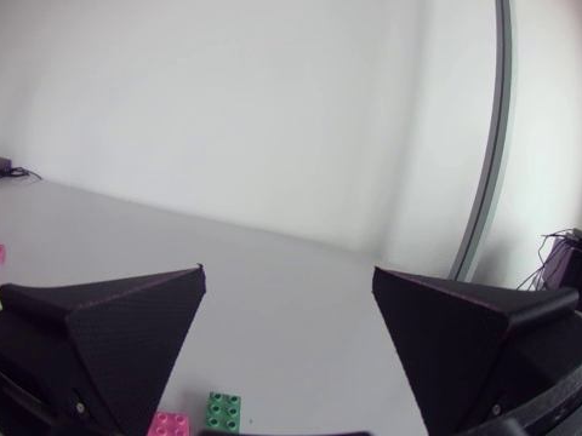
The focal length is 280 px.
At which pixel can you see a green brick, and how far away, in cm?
(223,409), 20.5 cm

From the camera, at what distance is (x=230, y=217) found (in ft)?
2.637

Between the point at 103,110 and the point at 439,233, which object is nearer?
the point at 103,110

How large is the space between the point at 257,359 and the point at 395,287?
27.5 centimetres

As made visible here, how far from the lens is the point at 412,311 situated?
82 mm

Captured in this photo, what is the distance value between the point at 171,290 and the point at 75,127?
98.7 centimetres

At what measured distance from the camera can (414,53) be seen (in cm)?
68.7

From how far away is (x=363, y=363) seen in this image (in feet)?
1.087

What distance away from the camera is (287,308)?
43.9 centimetres

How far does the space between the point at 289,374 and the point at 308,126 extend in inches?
24.95

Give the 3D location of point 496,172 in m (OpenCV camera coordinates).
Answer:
(0.507, -0.105, 0.537)

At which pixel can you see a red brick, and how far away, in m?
(169,423), 0.170 m

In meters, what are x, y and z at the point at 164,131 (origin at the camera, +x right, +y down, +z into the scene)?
(-0.375, -0.252, 0.726)

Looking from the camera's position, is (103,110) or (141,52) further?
(103,110)

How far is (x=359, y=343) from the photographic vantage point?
0.376 m

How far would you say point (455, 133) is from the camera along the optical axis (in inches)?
29.84

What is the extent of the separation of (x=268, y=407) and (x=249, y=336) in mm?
122

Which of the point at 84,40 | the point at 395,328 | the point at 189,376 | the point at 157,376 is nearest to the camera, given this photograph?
the point at 157,376

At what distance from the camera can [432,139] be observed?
763mm
